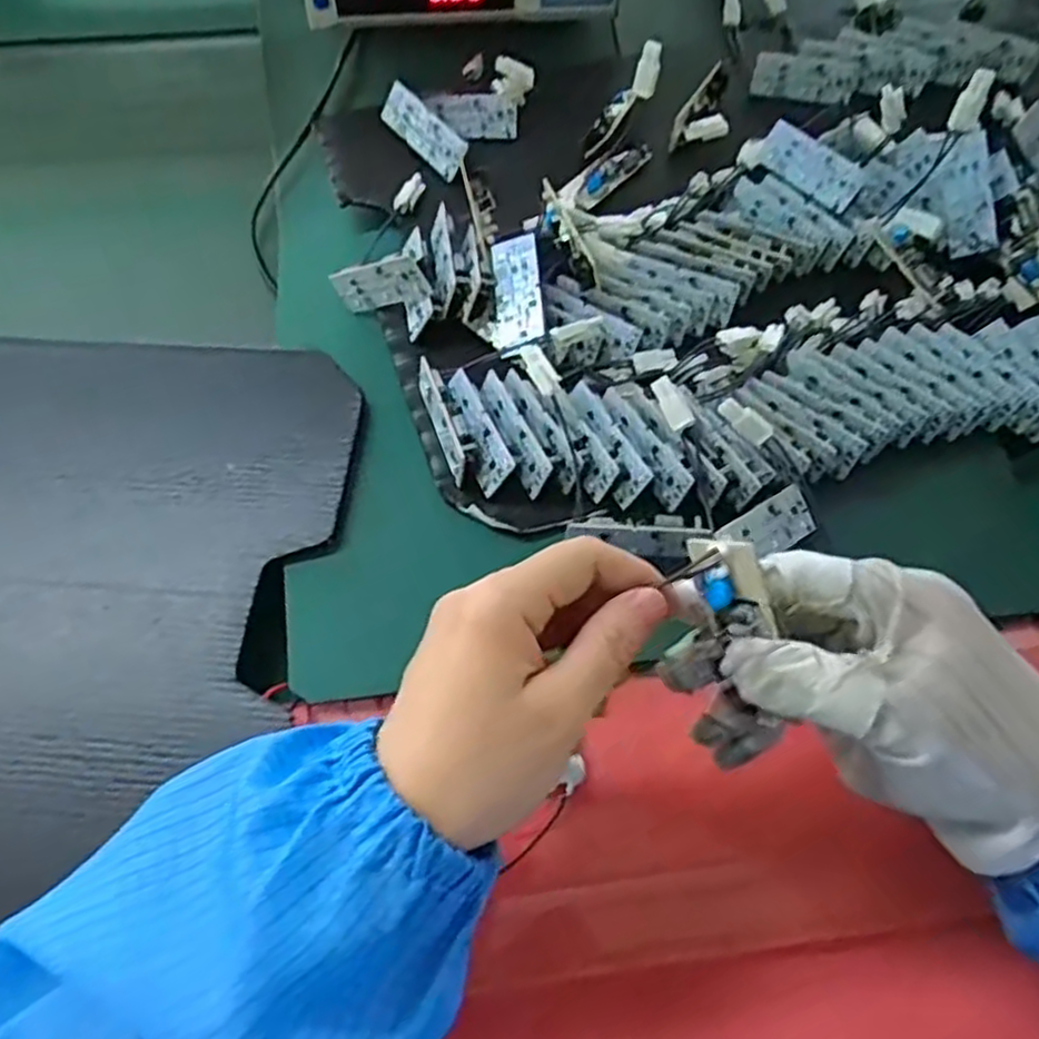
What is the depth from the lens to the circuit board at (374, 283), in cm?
44.4
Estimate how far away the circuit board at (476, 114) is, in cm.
51.9
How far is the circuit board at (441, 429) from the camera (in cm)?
40.5
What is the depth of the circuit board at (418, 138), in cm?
50.5
